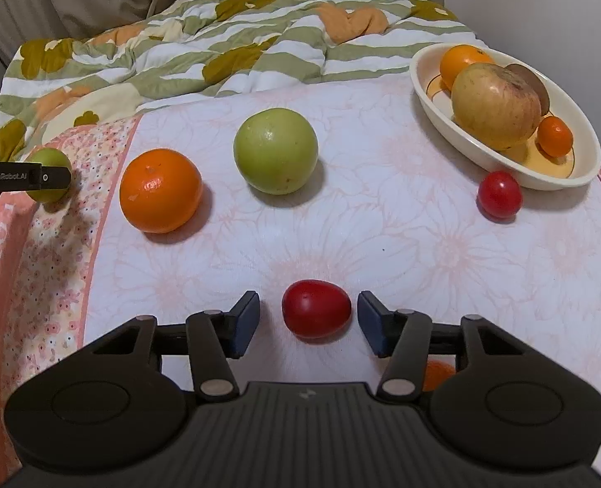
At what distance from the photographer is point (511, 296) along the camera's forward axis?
161 millimetres

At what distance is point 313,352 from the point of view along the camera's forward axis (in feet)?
0.520

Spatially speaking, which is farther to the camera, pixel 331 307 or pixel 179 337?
pixel 331 307

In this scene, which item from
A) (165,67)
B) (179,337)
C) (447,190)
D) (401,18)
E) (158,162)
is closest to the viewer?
(179,337)

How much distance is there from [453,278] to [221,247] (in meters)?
0.145

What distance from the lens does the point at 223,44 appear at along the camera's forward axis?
67.9cm

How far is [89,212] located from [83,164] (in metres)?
0.071

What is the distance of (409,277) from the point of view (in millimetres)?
174

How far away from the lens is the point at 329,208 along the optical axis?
0.659 ft

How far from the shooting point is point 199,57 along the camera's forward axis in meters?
0.631

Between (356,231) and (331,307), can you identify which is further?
(356,231)

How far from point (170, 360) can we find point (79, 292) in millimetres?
97

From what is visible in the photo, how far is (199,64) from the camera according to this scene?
0.615 metres

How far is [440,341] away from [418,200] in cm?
13.0

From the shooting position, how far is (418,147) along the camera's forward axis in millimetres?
221

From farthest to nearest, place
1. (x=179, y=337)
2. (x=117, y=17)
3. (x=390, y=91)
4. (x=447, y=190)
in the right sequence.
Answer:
(x=117, y=17) → (x=390, y=91) → (x=447, y=190) → (x=179, y=337)

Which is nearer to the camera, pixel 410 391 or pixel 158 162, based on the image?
pixel 410 391

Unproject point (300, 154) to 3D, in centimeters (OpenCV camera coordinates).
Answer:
(0.0, -5.3, 17.9)

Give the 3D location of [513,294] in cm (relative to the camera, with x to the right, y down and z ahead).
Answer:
(13.4, 3.4, 16.1)

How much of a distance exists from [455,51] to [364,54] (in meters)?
0.498

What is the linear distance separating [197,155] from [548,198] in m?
0.290

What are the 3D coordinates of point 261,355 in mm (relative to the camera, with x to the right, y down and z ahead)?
(-21, 60, 159)

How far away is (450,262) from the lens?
0.577ft
